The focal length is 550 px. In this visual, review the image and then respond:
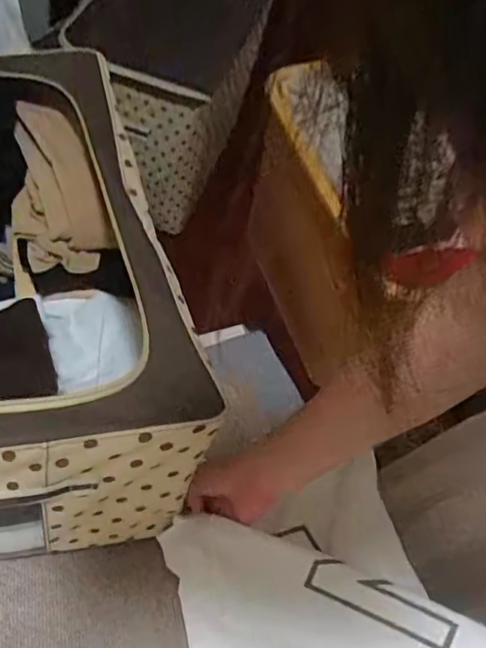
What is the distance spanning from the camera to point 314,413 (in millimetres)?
541

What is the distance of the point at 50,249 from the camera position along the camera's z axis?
596 mm

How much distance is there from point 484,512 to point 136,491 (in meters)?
0.415

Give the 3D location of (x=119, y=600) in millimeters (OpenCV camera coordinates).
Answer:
(-121, 281, 500)

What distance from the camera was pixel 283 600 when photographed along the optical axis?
493 millimetres

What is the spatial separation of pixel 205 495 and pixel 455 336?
25.2 cm

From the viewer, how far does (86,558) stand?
0.513 metres

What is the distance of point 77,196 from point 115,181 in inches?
3.11

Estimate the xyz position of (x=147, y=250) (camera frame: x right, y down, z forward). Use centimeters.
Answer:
(-9.6, -6.4, 55.5)

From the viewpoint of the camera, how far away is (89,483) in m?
0.397

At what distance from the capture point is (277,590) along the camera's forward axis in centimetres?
49.7

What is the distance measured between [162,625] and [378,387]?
1.009 feet

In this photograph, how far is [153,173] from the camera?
1311 millimetres

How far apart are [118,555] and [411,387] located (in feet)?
1.046

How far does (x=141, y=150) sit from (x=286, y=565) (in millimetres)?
992

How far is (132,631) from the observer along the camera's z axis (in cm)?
48.7

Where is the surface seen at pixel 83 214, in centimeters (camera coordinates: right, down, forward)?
(-17.6, -11.2, 61.2)

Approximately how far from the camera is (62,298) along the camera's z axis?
2.059ft
